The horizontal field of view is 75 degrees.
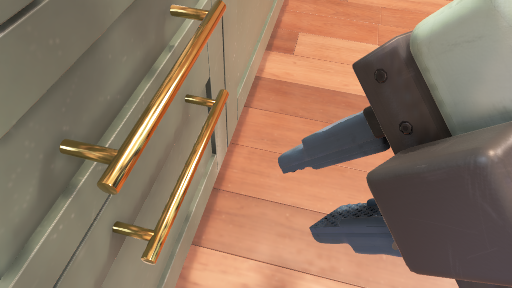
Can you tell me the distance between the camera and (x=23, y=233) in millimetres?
189

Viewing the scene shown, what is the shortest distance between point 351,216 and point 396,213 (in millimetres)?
84

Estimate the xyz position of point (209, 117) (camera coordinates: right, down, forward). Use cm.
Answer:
(-4.8, -2.8, 35.1)

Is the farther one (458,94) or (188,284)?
(188,284)

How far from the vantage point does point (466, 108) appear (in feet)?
0.283

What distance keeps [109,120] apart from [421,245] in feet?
0.744

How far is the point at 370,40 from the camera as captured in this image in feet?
3.921

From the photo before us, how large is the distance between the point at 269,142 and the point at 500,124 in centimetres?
79.7

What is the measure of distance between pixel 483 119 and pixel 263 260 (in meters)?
0.642

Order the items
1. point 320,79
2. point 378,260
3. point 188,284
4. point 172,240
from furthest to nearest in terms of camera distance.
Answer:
point 320,79 > point 378,260 > point 188,284 > point 172,240

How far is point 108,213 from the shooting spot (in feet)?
0.857

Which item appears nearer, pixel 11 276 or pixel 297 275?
pixel 11 276

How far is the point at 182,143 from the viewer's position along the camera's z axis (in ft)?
1.376

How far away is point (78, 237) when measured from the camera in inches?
9.00

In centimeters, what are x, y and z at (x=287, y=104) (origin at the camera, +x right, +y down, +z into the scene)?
(9.1, -11.4, 96.9)

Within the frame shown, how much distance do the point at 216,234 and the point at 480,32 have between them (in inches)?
26.80

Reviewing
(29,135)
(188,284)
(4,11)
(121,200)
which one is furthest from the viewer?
(188,284)

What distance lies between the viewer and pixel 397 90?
10.1 cm

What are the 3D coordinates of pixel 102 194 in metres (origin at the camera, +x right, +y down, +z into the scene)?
(-0.113, 0.037, 0.247)

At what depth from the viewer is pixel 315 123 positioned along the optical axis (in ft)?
3.036

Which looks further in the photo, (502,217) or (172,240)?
(172,240)

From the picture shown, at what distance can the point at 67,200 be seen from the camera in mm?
211

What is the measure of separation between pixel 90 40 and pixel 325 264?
61.4 cm
